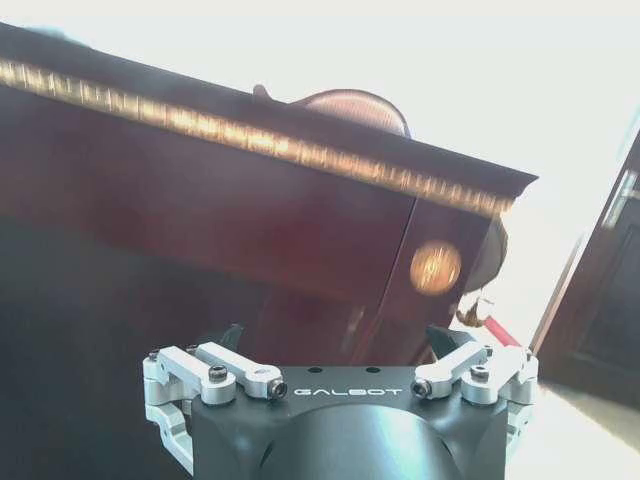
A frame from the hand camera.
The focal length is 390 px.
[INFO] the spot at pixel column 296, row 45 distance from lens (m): 1.59
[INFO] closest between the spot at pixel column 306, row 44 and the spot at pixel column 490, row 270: spot at pixel column 490, row 270
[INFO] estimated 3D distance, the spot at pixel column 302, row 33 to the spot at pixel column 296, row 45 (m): 0.05
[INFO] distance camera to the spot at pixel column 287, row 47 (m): 1.59
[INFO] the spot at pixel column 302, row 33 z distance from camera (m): 1.59
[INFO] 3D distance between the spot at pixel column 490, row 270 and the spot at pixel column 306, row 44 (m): 1.13
